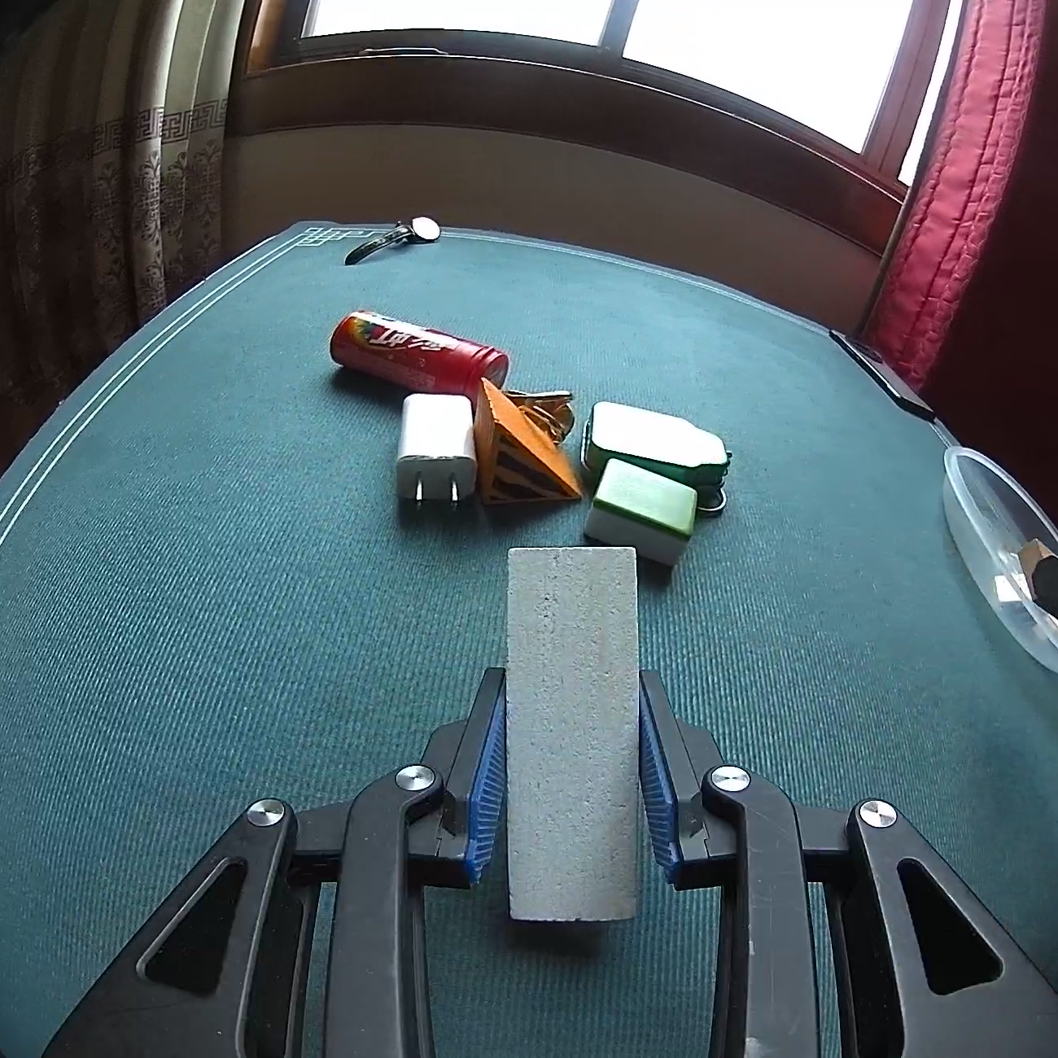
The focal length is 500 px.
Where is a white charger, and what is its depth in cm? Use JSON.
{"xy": [438, 453], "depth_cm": 17.4}
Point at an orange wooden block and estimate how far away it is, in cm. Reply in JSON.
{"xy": [519, 465], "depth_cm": 18.1}
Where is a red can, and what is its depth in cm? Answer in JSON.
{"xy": [415, 358], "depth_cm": 21.3}
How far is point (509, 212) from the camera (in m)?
0.580
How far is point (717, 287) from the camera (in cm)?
50.4
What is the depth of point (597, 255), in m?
0.471
